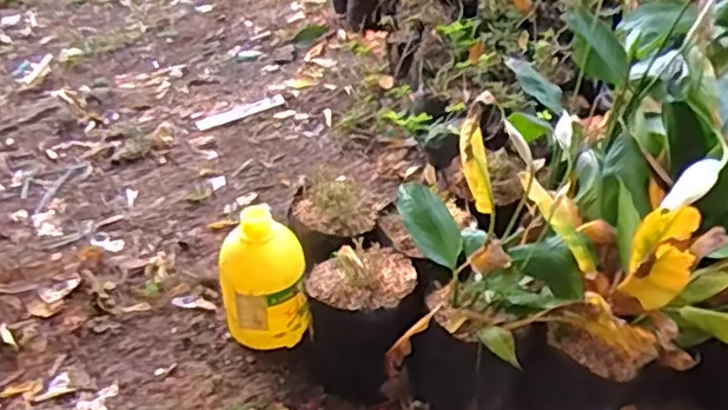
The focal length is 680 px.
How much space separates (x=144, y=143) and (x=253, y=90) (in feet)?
0.983

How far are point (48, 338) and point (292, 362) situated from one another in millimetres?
422

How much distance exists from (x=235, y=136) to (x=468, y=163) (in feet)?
2.936

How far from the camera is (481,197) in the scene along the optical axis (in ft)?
2.655

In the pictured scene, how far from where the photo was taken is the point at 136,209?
1.414 m

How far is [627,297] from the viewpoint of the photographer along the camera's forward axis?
0.829 metres

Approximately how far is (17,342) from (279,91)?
0.831 metres

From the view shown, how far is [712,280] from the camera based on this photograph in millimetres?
813

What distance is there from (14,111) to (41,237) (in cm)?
60.2

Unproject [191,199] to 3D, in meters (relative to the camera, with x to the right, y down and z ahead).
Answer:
(-0.354, -0.011, 1.393)

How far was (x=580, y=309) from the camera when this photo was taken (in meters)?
0.779

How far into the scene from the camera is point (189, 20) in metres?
2.096

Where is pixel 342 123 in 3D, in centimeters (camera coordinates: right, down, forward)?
(-4.9, -18.5, 153.5)

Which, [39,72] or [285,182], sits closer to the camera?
[285,182]

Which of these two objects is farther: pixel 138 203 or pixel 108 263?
pixel 138 203

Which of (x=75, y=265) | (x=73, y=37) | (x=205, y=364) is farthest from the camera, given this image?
(x=73, y=37)

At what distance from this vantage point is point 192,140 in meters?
1.576

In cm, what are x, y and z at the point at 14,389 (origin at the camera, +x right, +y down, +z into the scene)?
(-54.3, 28.7, 105.7)

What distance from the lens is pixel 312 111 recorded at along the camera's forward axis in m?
1.583

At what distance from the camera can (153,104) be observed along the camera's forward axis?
5.681 ft

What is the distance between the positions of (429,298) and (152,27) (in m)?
1.523

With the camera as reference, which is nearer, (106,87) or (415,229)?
(415,229)

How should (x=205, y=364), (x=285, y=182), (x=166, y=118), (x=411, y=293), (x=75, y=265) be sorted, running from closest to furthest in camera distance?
(x=411, y=293), (x=205, y=364), (x=75, y=265), (x=285, y=182), (x=166, y=118)
